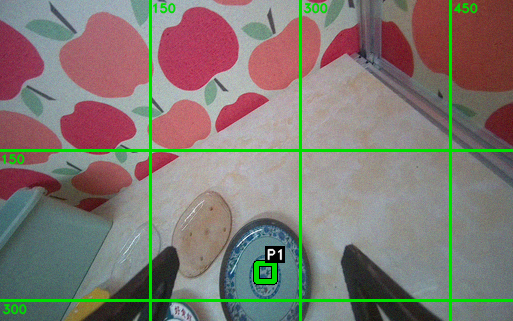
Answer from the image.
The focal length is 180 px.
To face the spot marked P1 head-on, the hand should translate 0.011 meters right and 0.196 meters down.
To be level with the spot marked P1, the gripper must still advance 0.111 meters.
